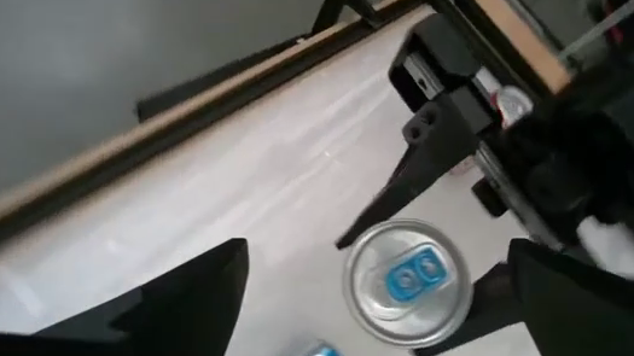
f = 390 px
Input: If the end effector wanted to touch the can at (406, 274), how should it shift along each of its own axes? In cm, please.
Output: 1.7 to the right / 3.2 down / 4.0 forward
